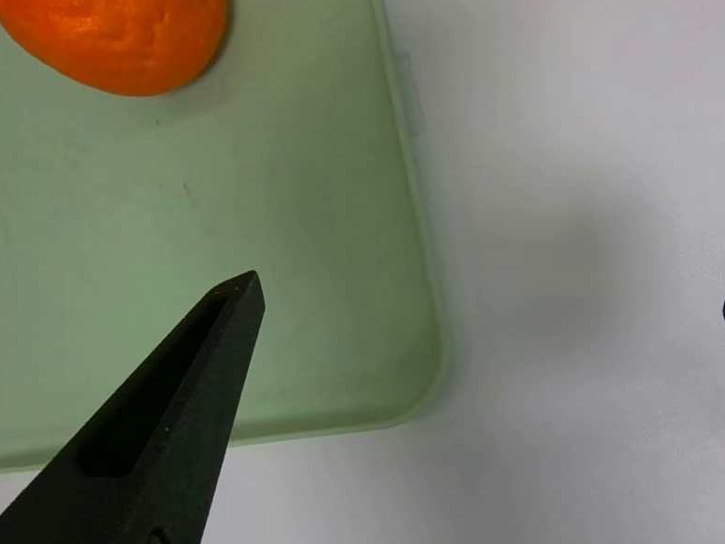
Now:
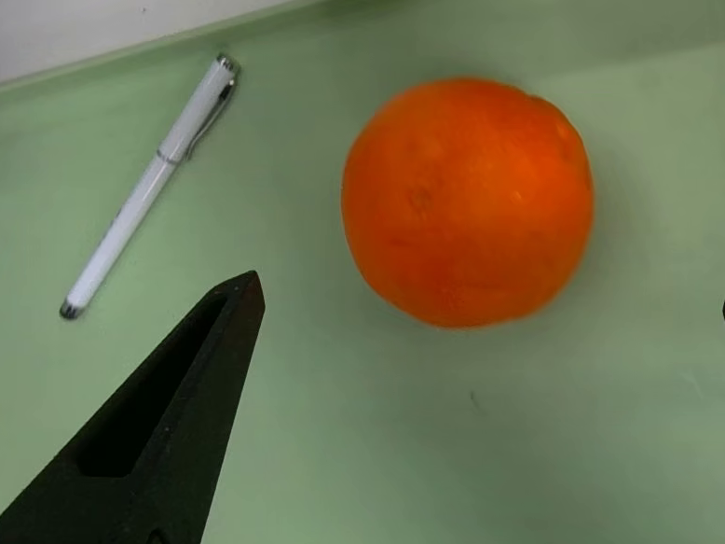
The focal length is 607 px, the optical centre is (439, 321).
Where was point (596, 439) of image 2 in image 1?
[280, 206]
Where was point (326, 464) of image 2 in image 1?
[86, 268]
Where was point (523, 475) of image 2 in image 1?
[230, 249]
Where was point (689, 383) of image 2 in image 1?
[342, 143]
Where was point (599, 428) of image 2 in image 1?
[281, 196]
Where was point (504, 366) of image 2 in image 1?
[205, 153]
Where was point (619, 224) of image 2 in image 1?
[273, 12]
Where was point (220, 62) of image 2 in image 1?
out of view
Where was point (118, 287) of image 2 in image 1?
out of view
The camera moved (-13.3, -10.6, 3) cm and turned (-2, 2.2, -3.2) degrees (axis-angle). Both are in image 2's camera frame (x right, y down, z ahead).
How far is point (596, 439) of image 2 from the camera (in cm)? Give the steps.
Same point in image 1: (280, 206)
Lens distortion: small
Without the rotation = (280, 206) rotated by (2, -2.2, 3.2) degrees = (261, 173)
Shift in x = 261 - 596 = -335 px
Pixels from centre = 261 - 439 = -178 px
Depth = (focal length * move right - pixels from centre * move ahead) / shift = (607 * (-13.3) - (-178) * 3) / (-335) = (-8073.1 - (-534)) / (-335) = -7539.1 / (-335) = 22.5 cm
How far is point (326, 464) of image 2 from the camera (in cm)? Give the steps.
Same point in image 1: (86, 268)
Lens distortion: small
Without the rotation = (86, 268) rotated by (2, -2.2, 3.2) degrees = (57, 224)
Shift in x = 57 - 326 = -269 px
Pixels from centre = 57 - 439 = -382 px
Depth = (focal length * move right - pixels from centre * move ahead) / shift = (607 * (-13.3) - (-382) * 3) / (-269) = (-8073.1 - (-1146)) / (-269) = -6927.1 / (-269) = 25.8 cm
